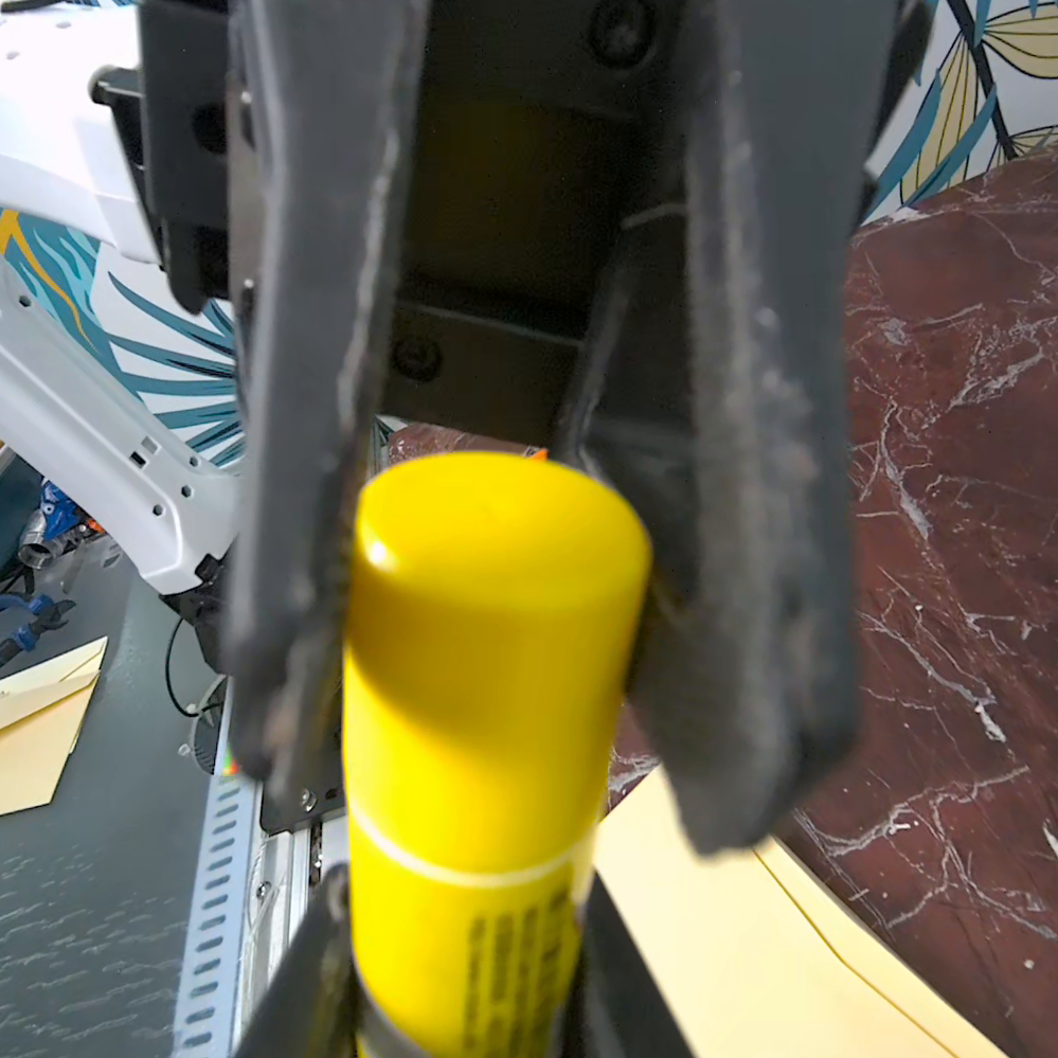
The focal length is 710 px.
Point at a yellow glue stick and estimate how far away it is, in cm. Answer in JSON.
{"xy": [489, 871], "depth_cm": 6.1}
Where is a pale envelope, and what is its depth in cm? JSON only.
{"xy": [828, 1043], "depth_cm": 28.4}
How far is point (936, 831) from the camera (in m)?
0.317
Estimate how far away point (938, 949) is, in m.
0.291
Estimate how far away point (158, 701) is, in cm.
57.4
